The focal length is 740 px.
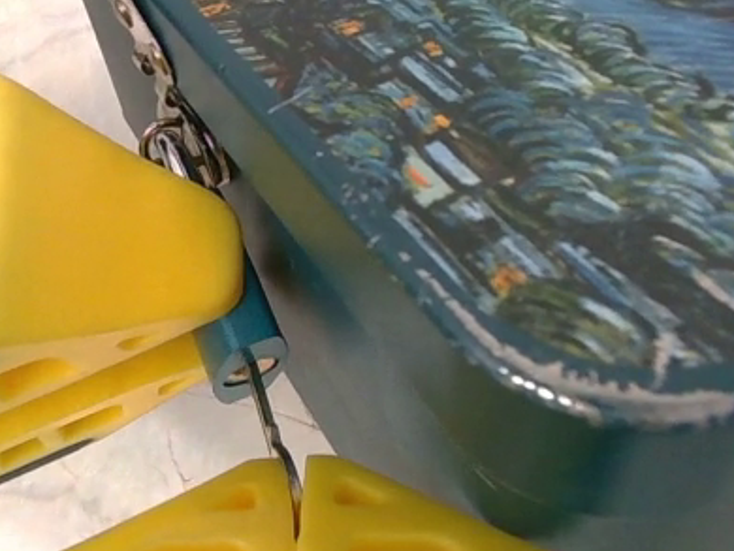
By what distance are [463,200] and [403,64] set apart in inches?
0.86

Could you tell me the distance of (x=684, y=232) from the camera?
0.218ft

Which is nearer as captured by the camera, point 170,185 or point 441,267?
point 441,267

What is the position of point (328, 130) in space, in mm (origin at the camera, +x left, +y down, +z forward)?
(4, -16, 79)

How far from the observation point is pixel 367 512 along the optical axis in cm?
7.8

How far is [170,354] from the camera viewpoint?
10.6 centimetres

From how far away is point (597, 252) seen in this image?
66 millimetres

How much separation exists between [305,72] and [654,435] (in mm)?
53

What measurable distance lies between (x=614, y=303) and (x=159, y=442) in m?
0.168

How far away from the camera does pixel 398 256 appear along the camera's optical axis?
0.069 metres

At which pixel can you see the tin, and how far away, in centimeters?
(593, 106), 7.7 centimeters

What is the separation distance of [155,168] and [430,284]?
1.80 inches

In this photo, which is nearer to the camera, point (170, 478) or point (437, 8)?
point (437, 8)

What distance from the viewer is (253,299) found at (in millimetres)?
101

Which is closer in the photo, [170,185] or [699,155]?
[699,155]

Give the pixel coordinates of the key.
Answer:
[275, 429]

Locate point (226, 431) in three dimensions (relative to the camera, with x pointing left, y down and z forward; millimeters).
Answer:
(38, 42, 198)

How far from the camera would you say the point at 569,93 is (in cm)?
7.9

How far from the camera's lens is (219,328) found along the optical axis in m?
0.098
